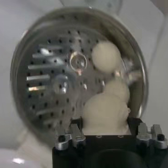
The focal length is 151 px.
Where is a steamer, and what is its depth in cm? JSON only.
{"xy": [50, 61], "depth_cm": 33.8}
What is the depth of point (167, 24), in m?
0.739
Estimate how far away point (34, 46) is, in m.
0.320
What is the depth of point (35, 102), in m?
0.314
